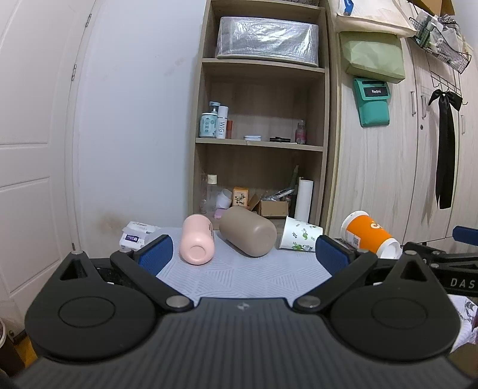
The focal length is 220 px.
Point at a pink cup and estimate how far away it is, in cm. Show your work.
Location: (196, 247)
Opposite edges: (181, 237), (213, 241)
Apparent size = √((213 − 181)² + (241 − 237)²) = 32 px
True size ≈ 5.3 cm
Depth = focal length × true size ÷ apparent size = 220 × 5.3 ÷ 32 = 36.4 cm
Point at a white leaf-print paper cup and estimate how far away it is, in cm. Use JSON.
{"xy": [299, 235], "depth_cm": 41.8}
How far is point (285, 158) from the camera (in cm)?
103.4
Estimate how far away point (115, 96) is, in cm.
106.2
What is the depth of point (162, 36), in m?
1.011
